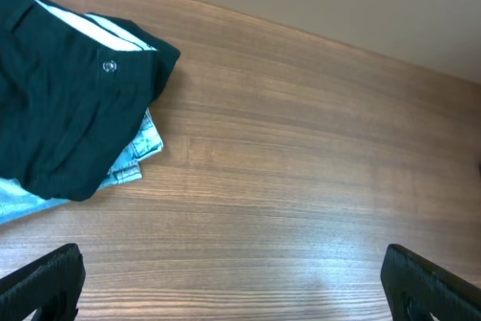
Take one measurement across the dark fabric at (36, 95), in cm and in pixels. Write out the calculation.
True span ≈ 18.9 cm
Opposite edges: (8, 177), (63, 22)
Span in pixels = sqrt((63 - 8)^2 + (177 - 22)^2) = 164 px
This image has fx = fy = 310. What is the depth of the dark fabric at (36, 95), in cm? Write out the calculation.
Distance = focal length * true span / span in pixels = 310 * 18.9 / 164 = 35.7 cm
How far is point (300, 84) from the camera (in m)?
0.611
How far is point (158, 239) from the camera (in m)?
0.426
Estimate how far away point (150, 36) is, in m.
0.443
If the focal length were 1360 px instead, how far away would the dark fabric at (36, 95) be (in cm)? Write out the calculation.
Distance = focal length * true span / span in pixels = 1360 * 18.9 / 164 = 156.7 cm
